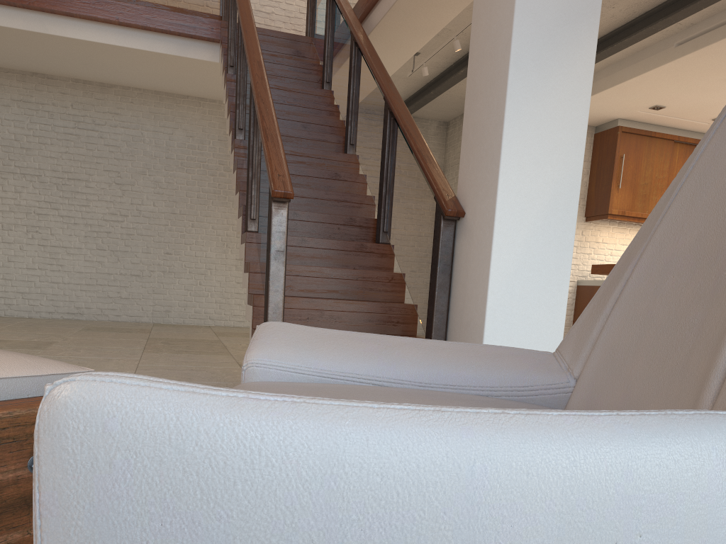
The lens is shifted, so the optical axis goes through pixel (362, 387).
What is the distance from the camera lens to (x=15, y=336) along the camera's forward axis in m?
5.45

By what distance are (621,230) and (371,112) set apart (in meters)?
4.86

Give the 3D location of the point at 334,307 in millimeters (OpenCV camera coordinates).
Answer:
(-164, -464, 3613)

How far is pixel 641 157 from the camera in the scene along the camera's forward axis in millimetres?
7506

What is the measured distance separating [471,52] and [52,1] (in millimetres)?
4857

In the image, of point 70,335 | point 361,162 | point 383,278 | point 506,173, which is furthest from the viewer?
point 70,335

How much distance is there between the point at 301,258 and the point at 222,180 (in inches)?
182

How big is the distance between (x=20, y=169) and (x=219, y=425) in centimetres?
838

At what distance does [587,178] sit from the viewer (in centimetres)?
782

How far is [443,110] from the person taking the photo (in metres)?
8.26

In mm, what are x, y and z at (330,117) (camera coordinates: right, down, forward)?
(-299, -2450, 5606)

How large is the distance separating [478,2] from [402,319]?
1.69 meters

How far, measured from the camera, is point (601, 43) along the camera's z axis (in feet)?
18.8

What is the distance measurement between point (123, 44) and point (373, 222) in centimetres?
385

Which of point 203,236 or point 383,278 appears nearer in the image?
point 383,278

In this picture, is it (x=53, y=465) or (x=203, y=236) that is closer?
(x=53, y=465)

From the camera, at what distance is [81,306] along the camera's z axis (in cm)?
778

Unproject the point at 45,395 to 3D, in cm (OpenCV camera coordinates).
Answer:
(-23, 1, 44)

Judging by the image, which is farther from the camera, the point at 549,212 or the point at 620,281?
the point at 549,212

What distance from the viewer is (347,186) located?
15.6ft

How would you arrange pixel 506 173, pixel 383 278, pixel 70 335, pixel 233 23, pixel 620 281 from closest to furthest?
pixel 620 281
pixel 506 173
pixel 383 278
pixel 233 23
pixel 70 335

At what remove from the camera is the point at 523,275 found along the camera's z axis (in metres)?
2.99

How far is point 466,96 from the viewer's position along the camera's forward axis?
3194mm
